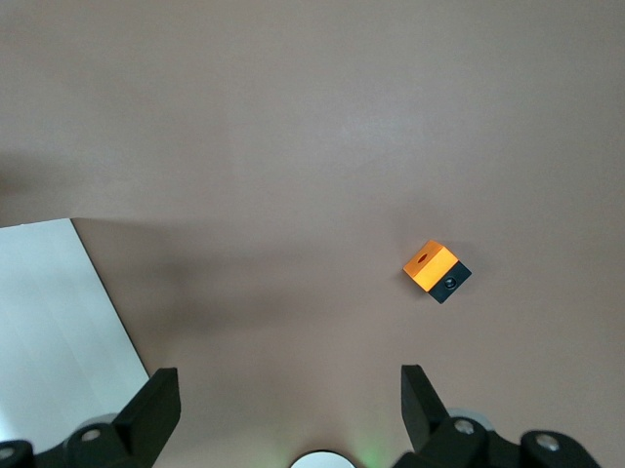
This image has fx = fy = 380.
1. Estimate the block @ [435, 268]'s real width, not how big it looks in the image. Answer in cm.
8.6 centimeters
